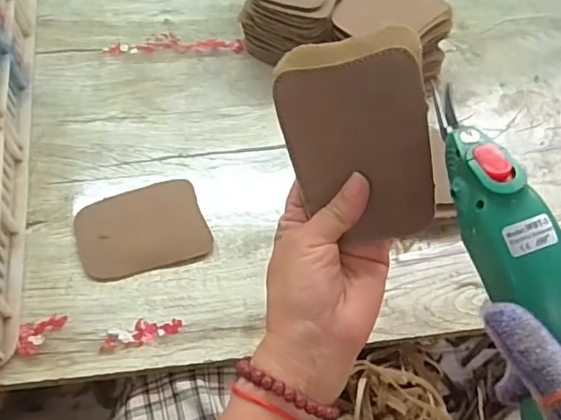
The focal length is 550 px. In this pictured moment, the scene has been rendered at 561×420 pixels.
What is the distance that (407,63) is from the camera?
302 mm

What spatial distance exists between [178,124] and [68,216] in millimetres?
150

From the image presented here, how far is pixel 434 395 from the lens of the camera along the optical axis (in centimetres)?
49.6

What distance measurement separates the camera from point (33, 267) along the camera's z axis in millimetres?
489

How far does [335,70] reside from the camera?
0.317 meters

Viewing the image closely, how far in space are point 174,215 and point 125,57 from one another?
0.763 feet

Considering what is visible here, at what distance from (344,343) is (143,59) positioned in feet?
1.478

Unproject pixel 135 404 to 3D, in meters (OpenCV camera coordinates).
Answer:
(-0.119, 0.160, 0.452)

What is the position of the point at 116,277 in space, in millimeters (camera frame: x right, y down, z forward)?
(-146, 60, 491)

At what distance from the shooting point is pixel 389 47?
0.303 metres

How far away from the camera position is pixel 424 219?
1.098 ft

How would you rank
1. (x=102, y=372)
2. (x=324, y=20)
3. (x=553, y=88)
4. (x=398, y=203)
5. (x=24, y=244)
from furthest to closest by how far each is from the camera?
(x=553, y=88) → (x=324, y=20) → (x=24, y=244) → (x=102, y=372) → (x=398, y=203)

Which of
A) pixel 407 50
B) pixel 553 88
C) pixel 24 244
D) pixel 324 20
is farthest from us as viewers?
pixel 553 88

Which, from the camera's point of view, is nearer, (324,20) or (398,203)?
(398,203)

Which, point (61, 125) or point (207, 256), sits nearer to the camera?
point (207, 256)

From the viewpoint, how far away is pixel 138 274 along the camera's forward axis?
0.494 metres

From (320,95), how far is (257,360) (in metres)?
0.162

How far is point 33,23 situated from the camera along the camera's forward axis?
646 mm

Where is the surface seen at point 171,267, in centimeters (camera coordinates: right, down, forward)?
(-10.0, 5.3, 50.1)

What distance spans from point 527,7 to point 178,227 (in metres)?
0.574

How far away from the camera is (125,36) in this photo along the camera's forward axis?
0.654 m

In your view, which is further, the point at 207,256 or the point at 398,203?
the point at 207,256

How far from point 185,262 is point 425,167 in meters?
0.261
